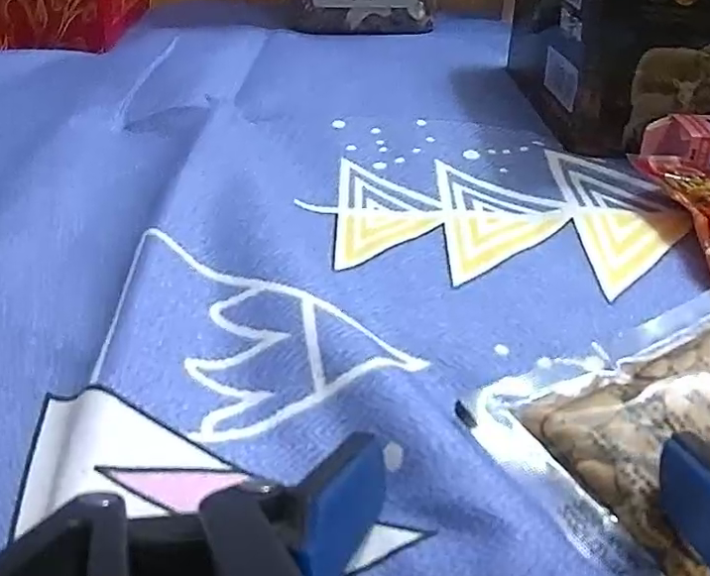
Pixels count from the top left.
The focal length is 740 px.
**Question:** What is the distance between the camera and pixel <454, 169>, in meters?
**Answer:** 0.272

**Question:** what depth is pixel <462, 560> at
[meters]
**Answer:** 0.141

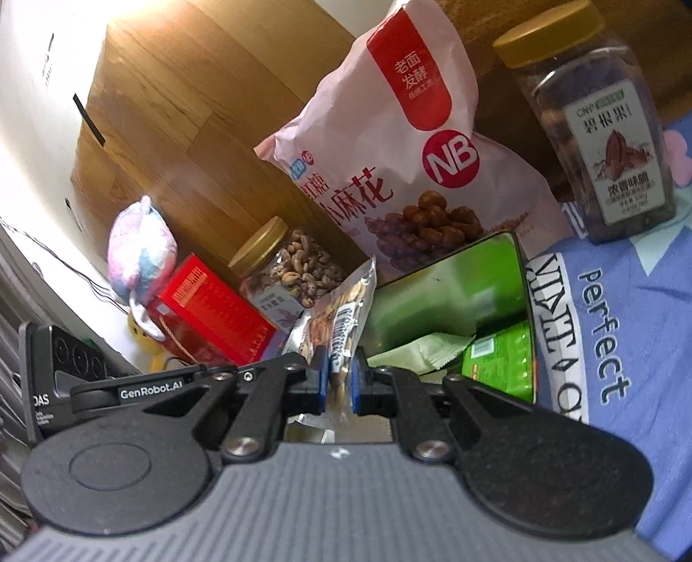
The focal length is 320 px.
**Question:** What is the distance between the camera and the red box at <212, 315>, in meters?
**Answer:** 0.464

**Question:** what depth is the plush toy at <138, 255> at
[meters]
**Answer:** 0.405

